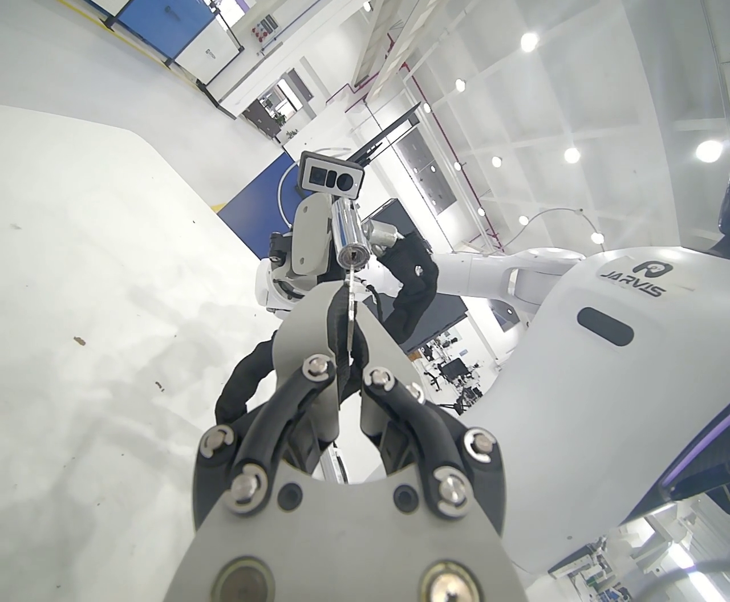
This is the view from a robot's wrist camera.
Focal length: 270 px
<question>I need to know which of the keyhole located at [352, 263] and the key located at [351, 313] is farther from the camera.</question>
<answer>The keyhole</answer>
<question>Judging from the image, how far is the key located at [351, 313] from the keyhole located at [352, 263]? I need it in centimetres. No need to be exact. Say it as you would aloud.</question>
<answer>Four centimetres</answer>
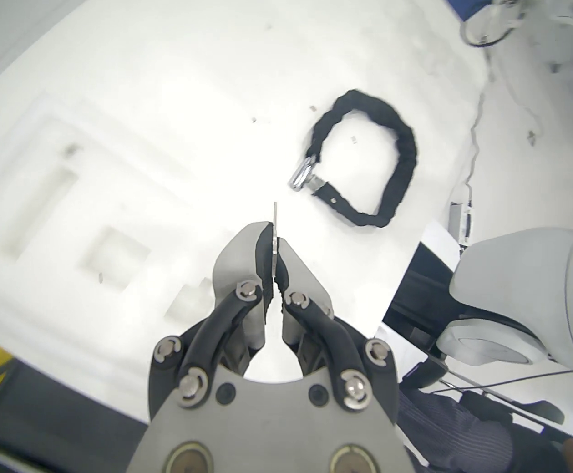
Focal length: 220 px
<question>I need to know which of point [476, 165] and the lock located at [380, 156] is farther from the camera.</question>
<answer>Point [476, 165]</answer>
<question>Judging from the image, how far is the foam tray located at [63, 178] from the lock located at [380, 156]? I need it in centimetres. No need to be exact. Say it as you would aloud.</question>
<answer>Forty-two centimetres</answer>
